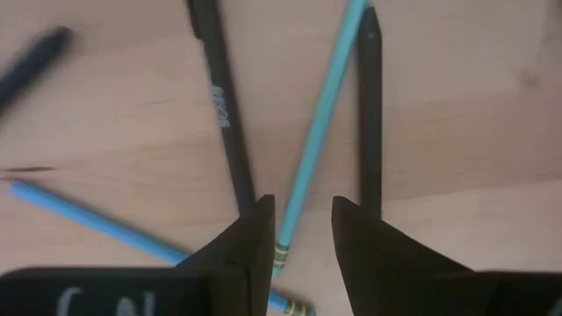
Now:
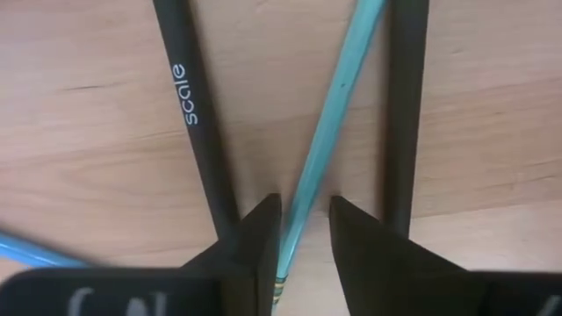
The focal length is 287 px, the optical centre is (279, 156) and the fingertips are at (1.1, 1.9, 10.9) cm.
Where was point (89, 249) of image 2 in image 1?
[145, 224]
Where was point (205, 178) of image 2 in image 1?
[231, 168]
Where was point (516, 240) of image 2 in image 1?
[466, 220]
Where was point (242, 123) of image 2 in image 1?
[257, 126]
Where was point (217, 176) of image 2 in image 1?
[240, 165]
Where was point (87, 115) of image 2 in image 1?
[154, 121]
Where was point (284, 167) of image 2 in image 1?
[286, 158]
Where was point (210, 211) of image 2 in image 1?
[234, 193]
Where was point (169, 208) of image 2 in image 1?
[205, 191]
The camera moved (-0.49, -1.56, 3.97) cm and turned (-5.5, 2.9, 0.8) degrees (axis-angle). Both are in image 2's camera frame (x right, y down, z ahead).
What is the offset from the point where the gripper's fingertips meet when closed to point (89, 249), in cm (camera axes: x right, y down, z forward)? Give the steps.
In image 1: (145, 224)
Lens distortion: small
With the camera's turn undone = (145, 224) rotated by (5.5, -2.9, -0.8) degrees = (130, 199)
Shift in y = 199 − 249 = -50 px
Pixels from centre = 199 − 156 = 43 px
Depth = (focal length × move down − pixels from centre × move ahead) / shift = (287 × (-1.56) − 43 × 3.97) / (-50) = (-447.72 − 170.71) / (-50) = -618.43 / (-50) = 12.4 cm
Right of the camera = (x − centre x) × depth / focal length = (89 − 279) × 12.4 / 287 = -8.2 cm
Down from the camera = (y − centre y) × depth / focal length = (249 − 156) × 12.4 / 287 = 4.0 cm
Offset = (right, down, depth) − fingertips = (-8.2, 4.0, 12.4) − (1.1, 1.9, 10.9) = (-9.3, 2.1, 1.5) cm
Between the fingers? no
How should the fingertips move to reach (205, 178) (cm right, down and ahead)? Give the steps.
In image 1: (231, 168)
Lens distortion: small
With the camera's turn undone = (231, 168) rotated by (5.5, -2.9, -0.8) degrees = (216, 141)
Shift in y = 141 − 178 = -37 px
Pixels from centre = 141 − 156 = -15 px
Depth = (focal length × move down − pixels from centre × move ahead) / shift = (287 × (-1.56) − (-15) × 3.97) / (-37) = (-447.72 − (-59.55)) / (-37) = -388.17 / (-37) = 10.5 cm
Right of the camera = (x − centre x) × depth / focal length = (205 − 279) × 10.5 / 287 = -2.7 cm
Down from the camera = (y − centre y) × depth / focal length = (178 − 156) × 10.5 / 287 = 0.8 cm
Offset = (right, down, depth) − fingertips = (-2.7, 0.8, 10.5) − (1.1, 1.9, 10.9) = (-3.8, -1.1, -0.4) cm
Between the fingers? maybe
